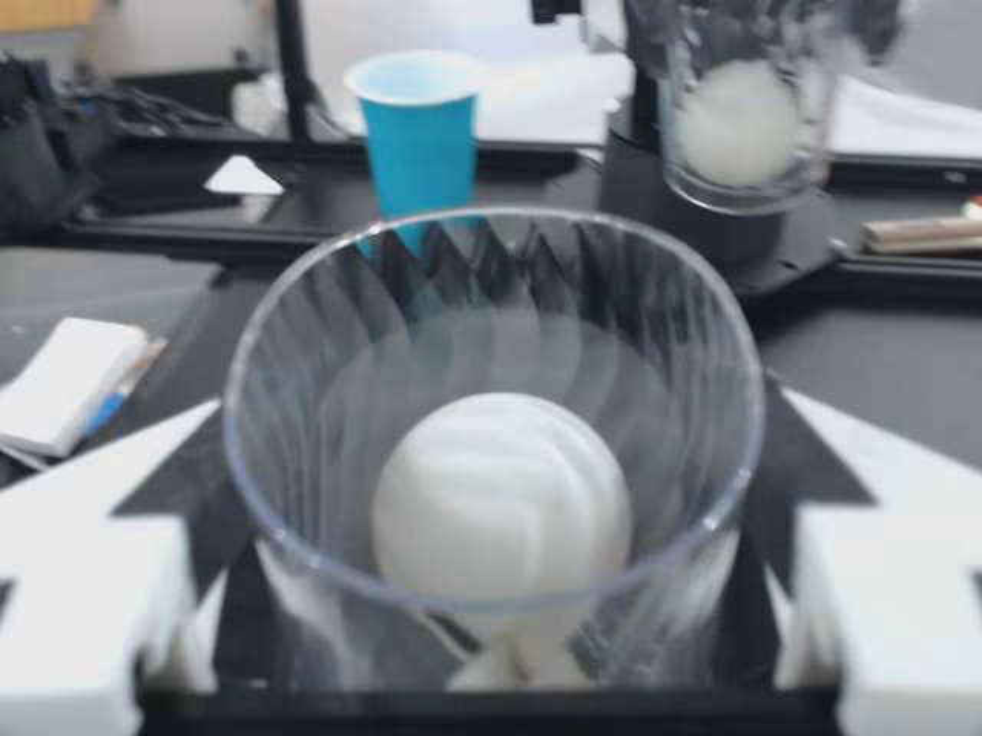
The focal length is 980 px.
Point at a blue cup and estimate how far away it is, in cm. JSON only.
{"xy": [410, 177], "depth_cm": 66.9}
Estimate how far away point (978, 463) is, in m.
0.503
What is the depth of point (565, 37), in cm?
100.0
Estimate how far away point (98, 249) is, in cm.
70.6
